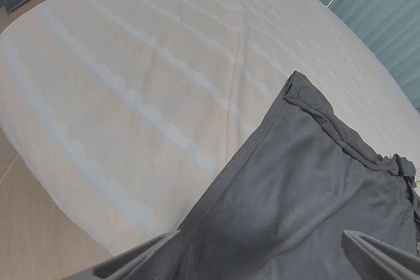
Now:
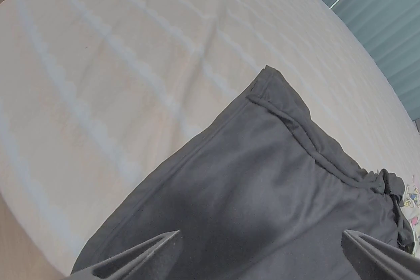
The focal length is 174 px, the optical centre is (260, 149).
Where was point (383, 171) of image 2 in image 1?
[395, 156]
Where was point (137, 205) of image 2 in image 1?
[220, 191]
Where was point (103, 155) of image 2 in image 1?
[181, 152]
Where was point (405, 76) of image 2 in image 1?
[405, 67]
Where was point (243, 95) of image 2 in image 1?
[280, 97]
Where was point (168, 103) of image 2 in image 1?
[226, 106]
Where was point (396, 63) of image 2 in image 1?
[395, 54]
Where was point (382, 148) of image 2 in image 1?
[391, 135]
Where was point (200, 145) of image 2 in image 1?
[259, 139]
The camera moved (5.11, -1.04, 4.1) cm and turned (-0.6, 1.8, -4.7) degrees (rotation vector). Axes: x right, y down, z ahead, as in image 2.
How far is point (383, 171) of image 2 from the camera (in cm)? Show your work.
In image 1: (395, 156)
Lens distortion: too large to triangulate
Depth ≈ 36.5 cm
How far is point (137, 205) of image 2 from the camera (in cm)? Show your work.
In image 1: (220, 191)
Lens distortion: too large to triangulate
Depth ≈ 11.6 cm
